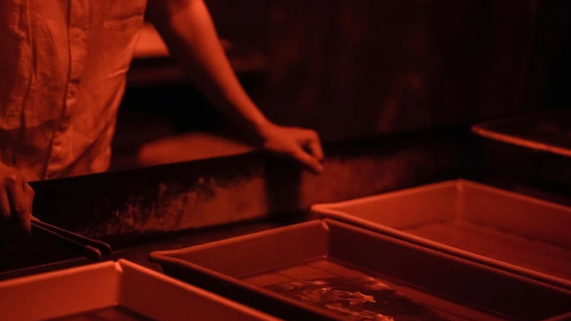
Find the distance between the metal tongs at column 74, row 240 and the camera. In meters, please. Number only.
1.65
What is the distance between the spot at column 155, row 218 and the metal tongs at column 74, row 240, measured point to point? In meters, please. Number only.
0.30
Is the spot at column 433, row 259 nearer to the camera than the spot at column 46, row 52, or the other way round?
spot at column 433, row 259
How far off is the spot at column 307, row 292 from whoever took this picture? In meters, please. Number only.
1.74
How far from the camera would you say the spot at column 155, row 218 is? In meters, please. Number only.
1.93
What's the spatial distance between the spot at column 433, row 259 and the spot at column 46, row 52? In meters, please. Number only.
0.80
